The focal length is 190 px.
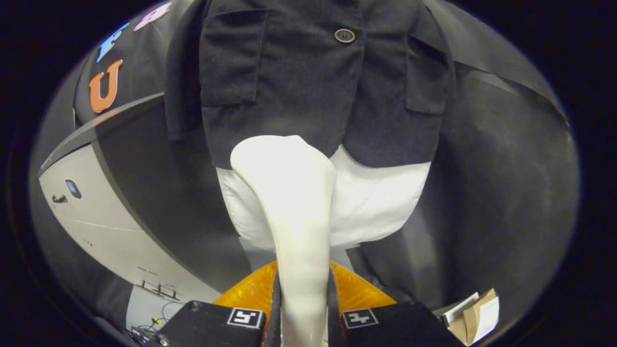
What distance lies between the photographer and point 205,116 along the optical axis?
161 mm

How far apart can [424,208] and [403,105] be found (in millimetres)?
582

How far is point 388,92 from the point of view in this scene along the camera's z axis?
194mm

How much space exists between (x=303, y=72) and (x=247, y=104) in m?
0.068

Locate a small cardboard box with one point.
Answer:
(475, 321)

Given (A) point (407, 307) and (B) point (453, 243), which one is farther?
(B) point (453, 243)

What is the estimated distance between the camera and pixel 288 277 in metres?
0.100

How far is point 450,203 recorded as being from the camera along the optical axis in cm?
47.7

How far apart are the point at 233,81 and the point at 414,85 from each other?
22.0 cm

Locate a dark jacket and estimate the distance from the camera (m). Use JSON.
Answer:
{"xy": [309, 77], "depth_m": 0.166}

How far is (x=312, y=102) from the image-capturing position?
7.13 inches

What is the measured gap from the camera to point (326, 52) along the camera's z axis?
0.505 ft

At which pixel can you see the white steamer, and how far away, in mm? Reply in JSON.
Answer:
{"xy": [294, 232], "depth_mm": 116}

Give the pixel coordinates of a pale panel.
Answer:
(102, 226)

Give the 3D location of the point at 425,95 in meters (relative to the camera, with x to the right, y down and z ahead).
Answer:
(0.164, -0.132, 0.201)

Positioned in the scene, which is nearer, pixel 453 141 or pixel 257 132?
pixel 257 132

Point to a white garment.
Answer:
[378,203]

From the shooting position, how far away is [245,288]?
8.9 centimetres

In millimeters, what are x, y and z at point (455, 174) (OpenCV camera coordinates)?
(462, -9, 444)

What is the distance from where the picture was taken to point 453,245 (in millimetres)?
454

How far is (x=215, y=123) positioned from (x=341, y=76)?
143mm

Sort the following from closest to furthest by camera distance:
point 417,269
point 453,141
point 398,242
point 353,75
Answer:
point 353,75 → point 453,141 → point 417,269 → point 398,242
